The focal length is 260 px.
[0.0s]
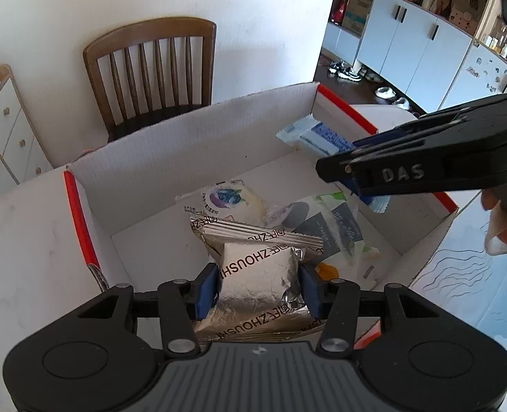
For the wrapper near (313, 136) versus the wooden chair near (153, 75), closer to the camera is the wrapper.
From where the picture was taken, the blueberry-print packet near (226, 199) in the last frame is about 23.4 centimeters away.
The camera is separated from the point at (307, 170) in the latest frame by 33.3 centimeters.
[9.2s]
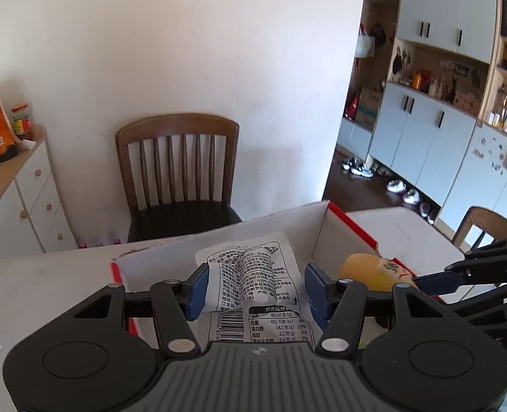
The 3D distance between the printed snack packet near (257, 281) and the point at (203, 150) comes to 89.6 centimeters.
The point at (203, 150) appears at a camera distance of 97.7 centimeters.
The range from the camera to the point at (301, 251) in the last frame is 37.5 centimeters.
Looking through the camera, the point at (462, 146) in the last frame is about 147.3 centimeters away.
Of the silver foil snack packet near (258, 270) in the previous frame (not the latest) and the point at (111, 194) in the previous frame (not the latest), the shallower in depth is the silver foil snack packet near (258, 270) in the previous frame (not the latest).
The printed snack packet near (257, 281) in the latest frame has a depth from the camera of 13.9 centimeters.
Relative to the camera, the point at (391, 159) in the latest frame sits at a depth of 220.2 centimeters.
